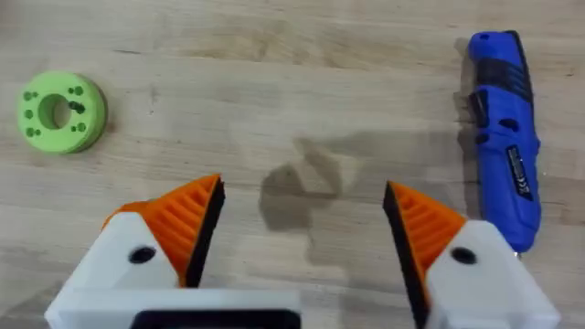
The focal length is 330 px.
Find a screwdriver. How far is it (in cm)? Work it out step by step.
Position in the image: (502, 137)
Edge pixels: (494, 31), (518, 251)
Size in the image = √((518 − 494)² + (251 − 31)²) = 221 px
Actual size ≈ 20.2 cm
Depth = focal length × actual size ÷ size in the image = 330 × 20.2 ÷ 221 = 30.2 cm
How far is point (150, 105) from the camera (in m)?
0.365
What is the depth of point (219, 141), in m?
0.359
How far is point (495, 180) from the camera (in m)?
0.304
